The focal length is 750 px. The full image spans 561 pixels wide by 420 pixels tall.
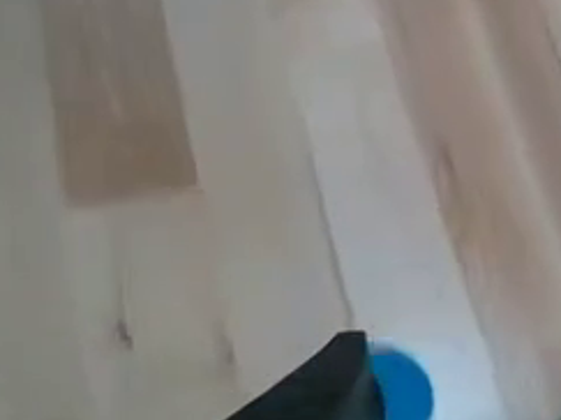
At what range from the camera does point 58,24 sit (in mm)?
320

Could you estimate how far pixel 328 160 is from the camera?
0.298 m

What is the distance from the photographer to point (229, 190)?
29.1 centimetres

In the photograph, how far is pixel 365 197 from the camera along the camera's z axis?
0.291 metres

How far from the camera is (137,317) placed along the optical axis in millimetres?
270

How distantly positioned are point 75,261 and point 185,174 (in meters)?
0.049

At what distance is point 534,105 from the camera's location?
12.24 inches

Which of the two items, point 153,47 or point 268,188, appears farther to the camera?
point 153,47

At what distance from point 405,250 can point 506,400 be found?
0.220ft

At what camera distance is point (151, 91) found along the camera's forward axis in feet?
1.013

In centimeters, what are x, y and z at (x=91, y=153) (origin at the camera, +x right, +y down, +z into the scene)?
(-6.7, -2.0, 29.6)

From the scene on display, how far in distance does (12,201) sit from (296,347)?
0.365 feet

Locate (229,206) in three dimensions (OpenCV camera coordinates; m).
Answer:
(-0.017, -0.001, 0.288)

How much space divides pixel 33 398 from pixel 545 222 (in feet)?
0.630

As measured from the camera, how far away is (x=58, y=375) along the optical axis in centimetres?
26.1

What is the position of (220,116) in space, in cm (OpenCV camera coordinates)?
(-2.1, -3.6, 30.4)

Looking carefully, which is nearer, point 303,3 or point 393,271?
point 393,271

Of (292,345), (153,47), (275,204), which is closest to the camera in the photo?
(292,345)

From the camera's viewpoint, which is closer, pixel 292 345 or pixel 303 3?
pixel 292 345

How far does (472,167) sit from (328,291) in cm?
7.9

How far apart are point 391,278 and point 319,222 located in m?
0.034

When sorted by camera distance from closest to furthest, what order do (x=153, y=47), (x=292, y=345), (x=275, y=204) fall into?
(x=292, y=345)
(x=275, y=204)
(x=153, y=47)

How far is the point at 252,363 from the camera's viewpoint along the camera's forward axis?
0.263 m
